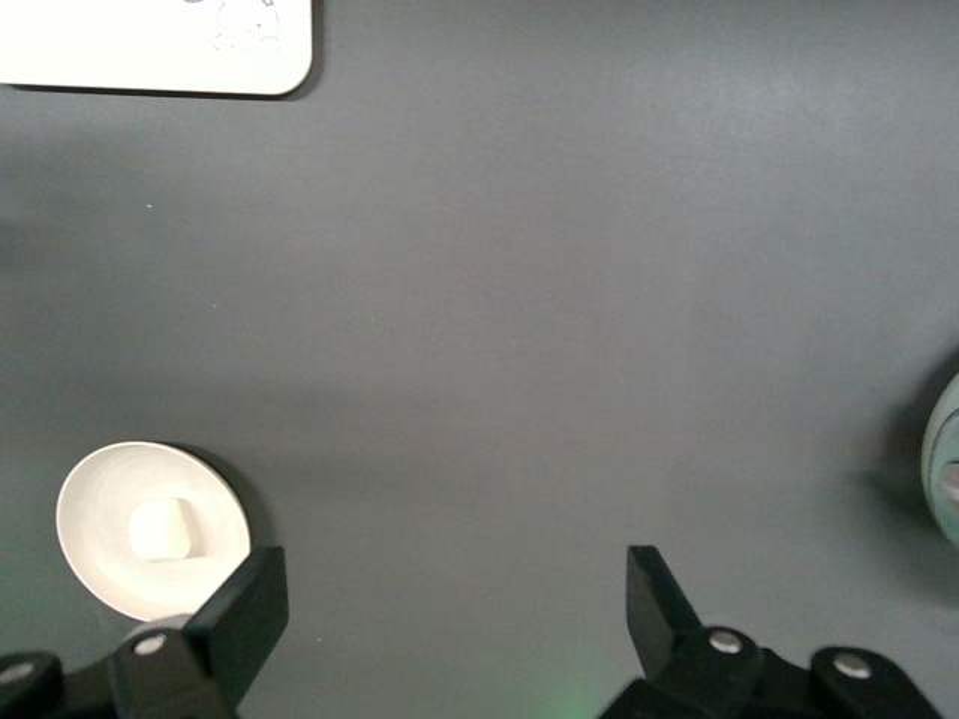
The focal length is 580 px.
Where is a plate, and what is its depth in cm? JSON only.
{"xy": [98, 517], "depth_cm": 59.2}
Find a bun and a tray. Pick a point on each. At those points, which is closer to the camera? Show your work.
Bun: pixel (159, 528), depth ≈ 59.1 cm
Tray: pixel (152, 45), depth ≈ 49.2 cm
Comparison: 49.2 < 59.1
Answer: tray
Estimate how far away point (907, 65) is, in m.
0.455
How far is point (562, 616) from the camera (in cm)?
58.8
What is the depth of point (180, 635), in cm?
11.1
